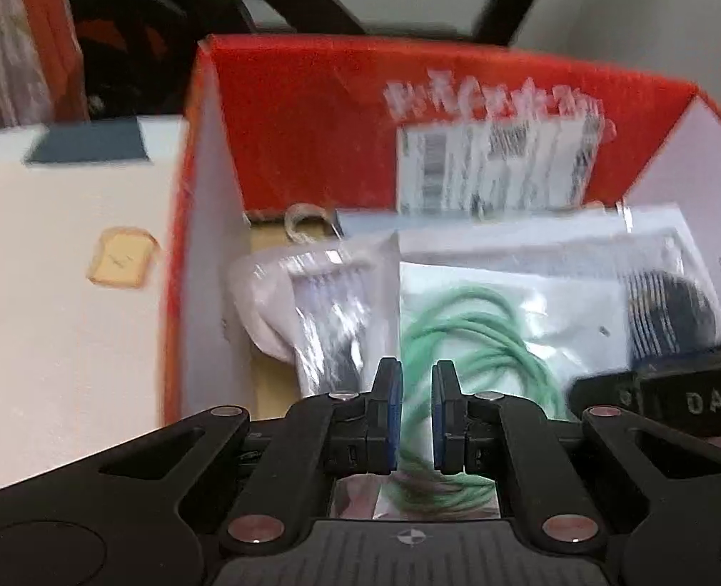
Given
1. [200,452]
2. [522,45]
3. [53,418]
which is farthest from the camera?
[522,45]

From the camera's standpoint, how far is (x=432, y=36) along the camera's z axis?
2.400 feet

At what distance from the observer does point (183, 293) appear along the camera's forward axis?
0.148 metres

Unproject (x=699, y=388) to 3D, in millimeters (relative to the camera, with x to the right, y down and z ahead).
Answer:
(92, 29, 124)

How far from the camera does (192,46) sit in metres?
0.674

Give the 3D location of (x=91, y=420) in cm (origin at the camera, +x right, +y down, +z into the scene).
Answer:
(-13.7, 6.7, 24.2)

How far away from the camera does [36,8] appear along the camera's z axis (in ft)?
1.410

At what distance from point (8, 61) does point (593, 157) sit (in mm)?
525

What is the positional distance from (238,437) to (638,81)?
300 millimetres

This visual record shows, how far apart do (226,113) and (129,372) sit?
143mm

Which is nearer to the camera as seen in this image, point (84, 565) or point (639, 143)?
point (84, 565)

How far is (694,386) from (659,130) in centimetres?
24.6

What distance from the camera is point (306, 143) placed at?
0.913 ft

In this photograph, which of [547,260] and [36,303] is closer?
[547,260]

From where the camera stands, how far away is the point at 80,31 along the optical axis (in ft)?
2.074

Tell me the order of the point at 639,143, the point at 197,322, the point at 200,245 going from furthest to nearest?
1. the point at 639,143
2. the point at 200,245
3. the point at 197,322

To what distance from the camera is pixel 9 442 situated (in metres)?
0.225

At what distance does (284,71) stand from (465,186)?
13.3 centimetres

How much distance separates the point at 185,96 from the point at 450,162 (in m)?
0.579

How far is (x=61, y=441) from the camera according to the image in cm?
23.2

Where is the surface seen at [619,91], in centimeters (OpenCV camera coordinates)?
(15.3, -11.9, 27.5)

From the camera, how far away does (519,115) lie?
0.281m

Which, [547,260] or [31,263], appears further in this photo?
[31,263]
